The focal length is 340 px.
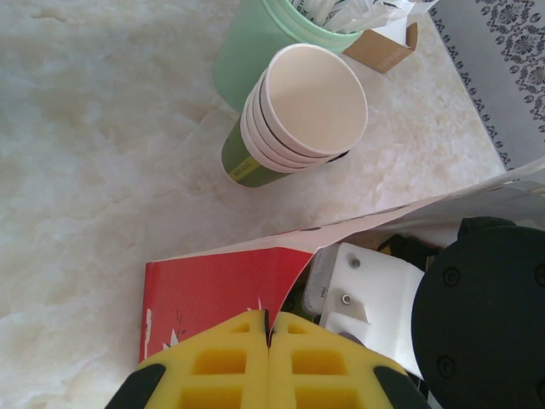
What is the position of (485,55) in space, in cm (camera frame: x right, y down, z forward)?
(41.6, -28.7, 62.8)

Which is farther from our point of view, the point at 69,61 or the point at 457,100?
the point at 457,100

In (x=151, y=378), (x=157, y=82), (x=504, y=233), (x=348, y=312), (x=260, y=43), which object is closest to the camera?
(x=151, y=378)

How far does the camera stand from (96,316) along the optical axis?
29.4cm

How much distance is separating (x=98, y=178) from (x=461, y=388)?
32.0 cm

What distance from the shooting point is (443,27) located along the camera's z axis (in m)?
0.667

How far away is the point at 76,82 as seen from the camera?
326 mm

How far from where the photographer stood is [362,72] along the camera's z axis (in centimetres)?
49.7

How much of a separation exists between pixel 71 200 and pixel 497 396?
328 mm

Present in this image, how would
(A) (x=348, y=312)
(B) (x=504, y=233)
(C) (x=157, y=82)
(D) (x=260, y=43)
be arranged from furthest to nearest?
(C) (x=157, y=82) > (D) (x=260, y=43) > (A) (x=348, y=312) > (B) (x=504, y=233)

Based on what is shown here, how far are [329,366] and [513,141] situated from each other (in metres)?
0.759

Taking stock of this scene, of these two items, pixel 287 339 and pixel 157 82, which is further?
pixel 157 82

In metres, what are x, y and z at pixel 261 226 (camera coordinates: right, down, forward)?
(-0.006, 0.021, 0.379)

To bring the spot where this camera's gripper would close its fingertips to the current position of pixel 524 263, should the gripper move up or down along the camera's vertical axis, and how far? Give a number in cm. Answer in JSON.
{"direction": "up", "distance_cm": 1.9}

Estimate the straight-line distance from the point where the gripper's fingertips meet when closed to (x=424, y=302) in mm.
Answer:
58

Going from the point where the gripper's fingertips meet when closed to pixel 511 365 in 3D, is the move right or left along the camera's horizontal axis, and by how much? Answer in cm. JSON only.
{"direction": "right", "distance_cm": 6.3}

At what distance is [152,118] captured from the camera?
35.1 centimetres

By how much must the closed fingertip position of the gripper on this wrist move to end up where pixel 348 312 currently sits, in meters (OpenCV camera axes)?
(0.041, 0.020, 0.078)

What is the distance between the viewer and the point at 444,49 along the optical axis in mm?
600

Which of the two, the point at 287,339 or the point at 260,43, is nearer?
the point at 287,339

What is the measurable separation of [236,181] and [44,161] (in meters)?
0.181

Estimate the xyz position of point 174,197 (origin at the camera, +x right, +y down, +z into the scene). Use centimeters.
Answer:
(-9.4, -1.0, 34.4)

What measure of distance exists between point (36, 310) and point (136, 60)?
0.262 meters

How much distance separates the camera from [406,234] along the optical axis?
22.5cm

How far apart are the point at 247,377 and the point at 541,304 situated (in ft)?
0.254

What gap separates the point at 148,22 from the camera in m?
0.371

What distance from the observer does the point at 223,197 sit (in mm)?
367
